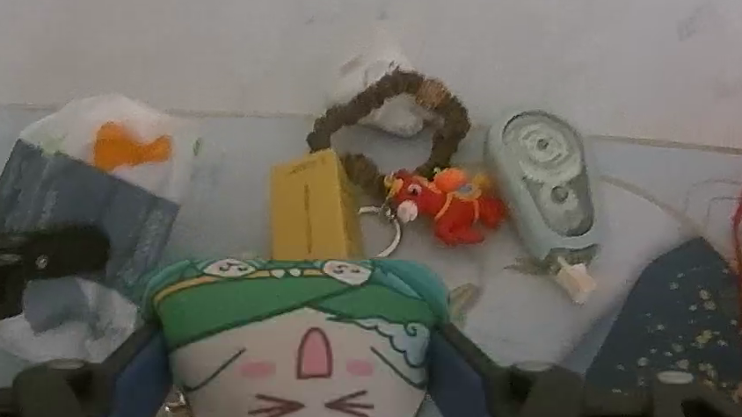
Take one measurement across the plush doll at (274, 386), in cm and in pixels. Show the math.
Physical size ≈ 4.9 cm
Edges: (178, 386), (426, 387)
Apparent size = √((426 - 178)² + (387 - 386)²) = 248 px
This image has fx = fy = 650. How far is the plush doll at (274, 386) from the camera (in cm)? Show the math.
Depth = focal length · physical size / apparent size = 650 · 4.9 / 248 = 12.8 cm
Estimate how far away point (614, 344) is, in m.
0.23
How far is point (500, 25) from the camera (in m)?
0.37
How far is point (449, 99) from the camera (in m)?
0.31
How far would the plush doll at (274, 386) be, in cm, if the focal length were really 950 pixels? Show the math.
Depth = focal length · physical size / apparent size = 950 · 4.9 / 248 = 18.8 cm
